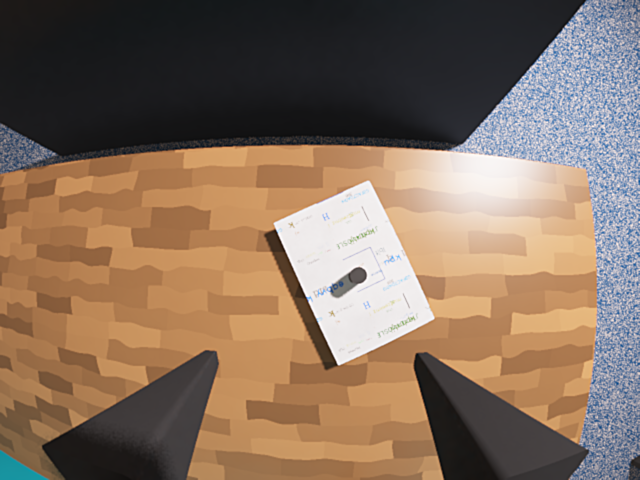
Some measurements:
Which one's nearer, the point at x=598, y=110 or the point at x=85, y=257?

the point at x=85, y=257

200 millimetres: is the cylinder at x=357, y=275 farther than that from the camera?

yep

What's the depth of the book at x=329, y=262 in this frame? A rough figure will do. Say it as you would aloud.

four hundred forty-one millimetres

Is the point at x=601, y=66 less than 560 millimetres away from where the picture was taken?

nope

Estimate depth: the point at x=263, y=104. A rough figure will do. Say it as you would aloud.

nine hundred twenty-six millimetres

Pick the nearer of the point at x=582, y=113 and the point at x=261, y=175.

the point at x=261, y=175

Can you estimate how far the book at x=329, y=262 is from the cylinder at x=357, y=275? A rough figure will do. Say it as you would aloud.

fifty-two millimetres

